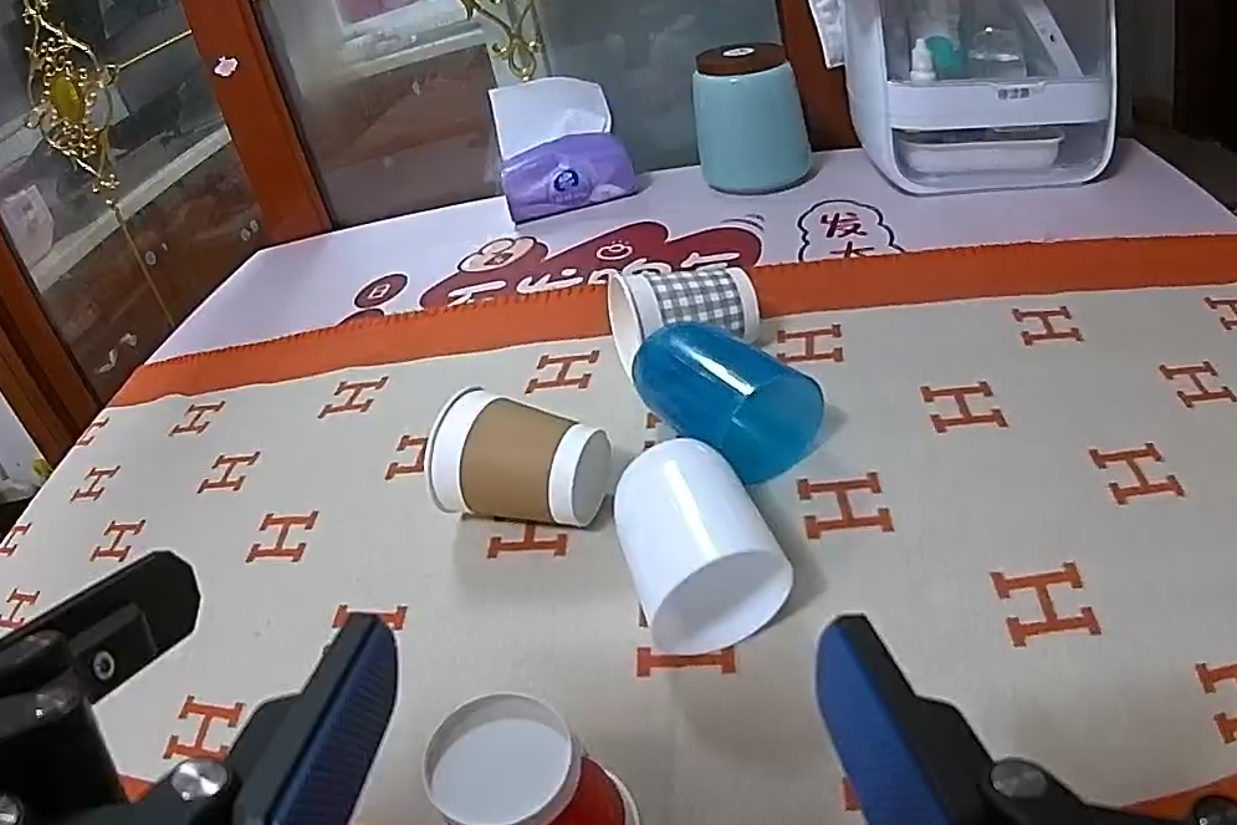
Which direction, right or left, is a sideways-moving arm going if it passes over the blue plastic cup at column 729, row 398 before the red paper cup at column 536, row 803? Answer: left
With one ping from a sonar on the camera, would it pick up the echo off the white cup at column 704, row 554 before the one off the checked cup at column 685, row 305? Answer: yes
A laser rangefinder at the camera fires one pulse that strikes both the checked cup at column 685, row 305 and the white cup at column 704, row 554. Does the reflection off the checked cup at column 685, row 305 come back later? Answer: yes
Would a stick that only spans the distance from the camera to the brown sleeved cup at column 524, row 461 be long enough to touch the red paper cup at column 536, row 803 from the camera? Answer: yes
